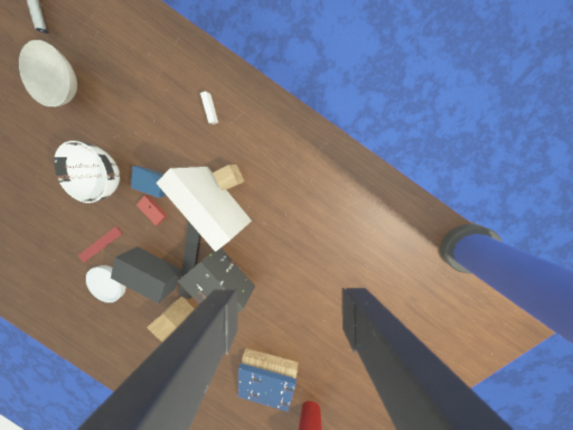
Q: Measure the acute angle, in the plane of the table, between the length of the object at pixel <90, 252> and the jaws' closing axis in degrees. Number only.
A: 32
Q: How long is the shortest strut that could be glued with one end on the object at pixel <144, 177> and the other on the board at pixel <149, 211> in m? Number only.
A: 0.010
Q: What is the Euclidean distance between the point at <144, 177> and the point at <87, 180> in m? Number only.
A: 0.141
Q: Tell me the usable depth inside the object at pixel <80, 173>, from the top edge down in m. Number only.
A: 0.050
